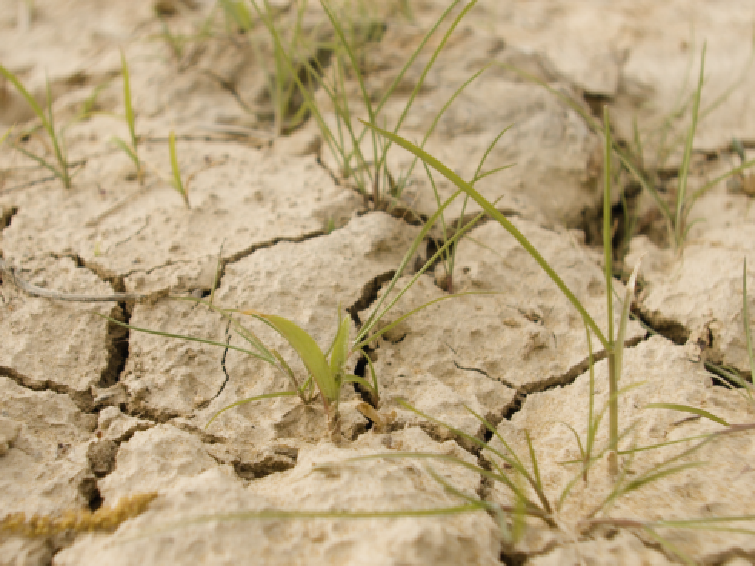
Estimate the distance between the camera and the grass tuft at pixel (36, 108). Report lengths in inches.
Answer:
9.7 inches
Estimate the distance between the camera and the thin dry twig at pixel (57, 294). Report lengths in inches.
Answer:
8.3 inches
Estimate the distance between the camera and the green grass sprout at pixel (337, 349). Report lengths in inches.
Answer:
6.8 inches
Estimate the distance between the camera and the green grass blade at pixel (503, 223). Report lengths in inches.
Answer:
5.7 inches
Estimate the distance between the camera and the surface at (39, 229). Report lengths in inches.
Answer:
9.4 inches
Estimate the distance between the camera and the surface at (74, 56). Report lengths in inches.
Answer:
13.1 inches
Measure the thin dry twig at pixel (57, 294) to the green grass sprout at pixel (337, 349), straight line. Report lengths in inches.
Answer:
3.6 inches
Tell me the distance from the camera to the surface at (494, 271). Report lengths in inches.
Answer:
8.9 inches
